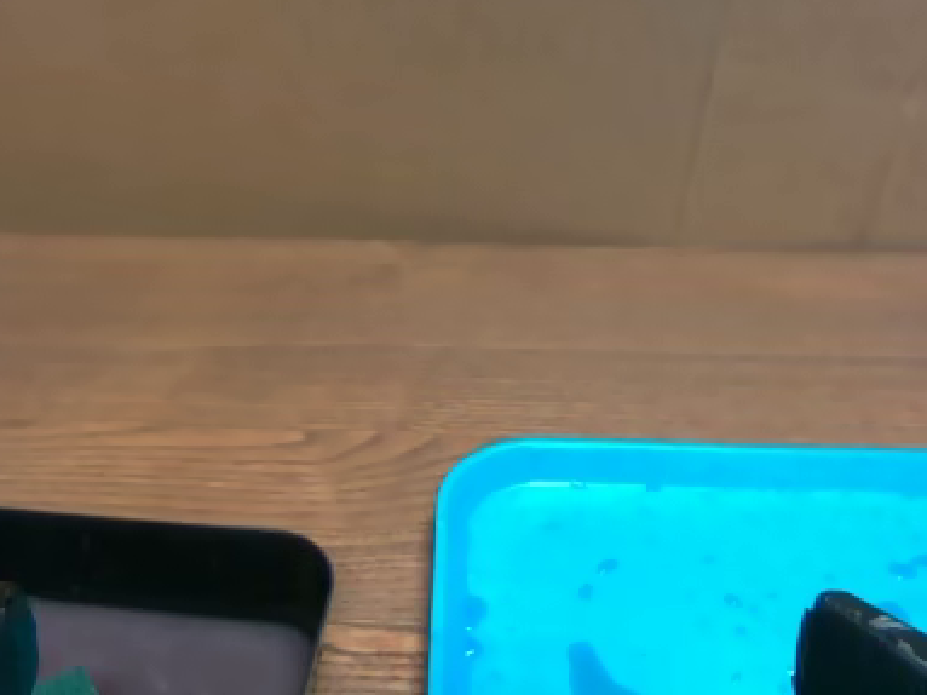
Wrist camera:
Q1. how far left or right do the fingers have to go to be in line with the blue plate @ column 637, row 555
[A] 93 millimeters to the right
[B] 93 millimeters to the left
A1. A

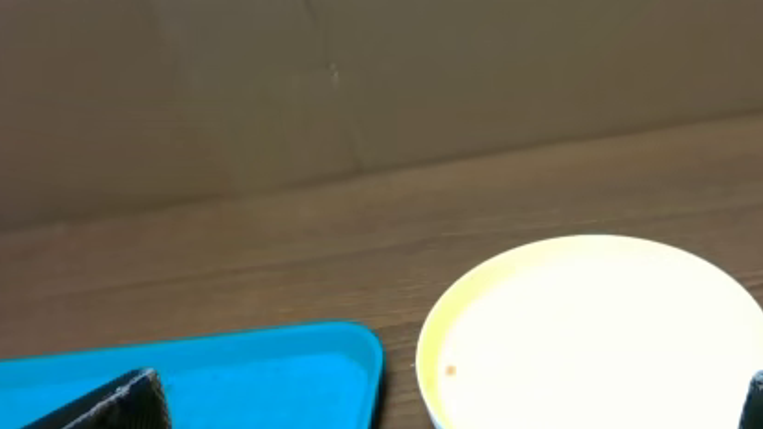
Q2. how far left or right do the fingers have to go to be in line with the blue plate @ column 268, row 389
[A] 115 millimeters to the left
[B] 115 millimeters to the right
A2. A

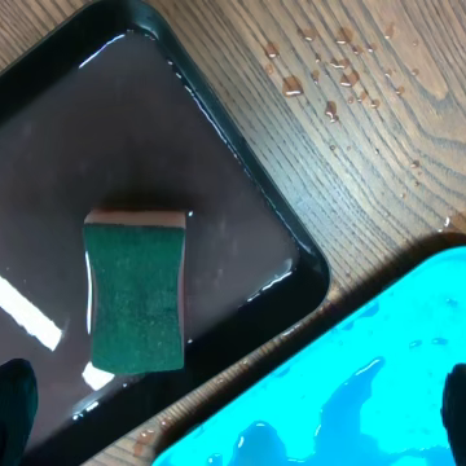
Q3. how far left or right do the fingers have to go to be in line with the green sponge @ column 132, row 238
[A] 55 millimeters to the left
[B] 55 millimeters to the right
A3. A

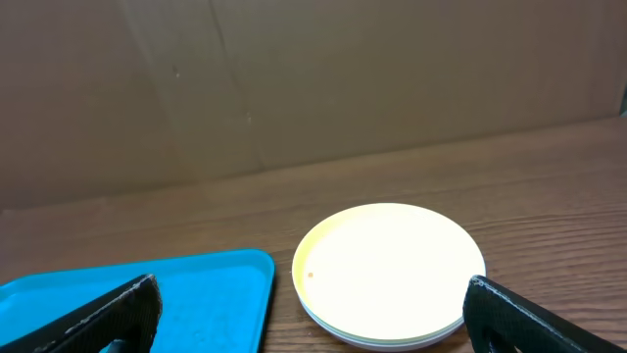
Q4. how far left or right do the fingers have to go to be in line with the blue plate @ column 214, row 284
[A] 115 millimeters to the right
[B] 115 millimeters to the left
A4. B

